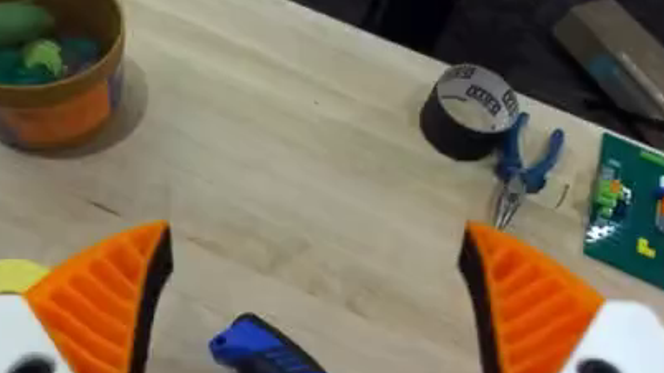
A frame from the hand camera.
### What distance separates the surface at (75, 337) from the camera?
0.126 metres

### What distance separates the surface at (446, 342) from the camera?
0.502 metres

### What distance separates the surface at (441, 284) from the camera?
0.529 metres

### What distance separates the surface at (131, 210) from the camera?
0.499 metres

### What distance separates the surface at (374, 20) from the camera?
1.631 metres

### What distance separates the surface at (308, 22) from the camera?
0.662 metres

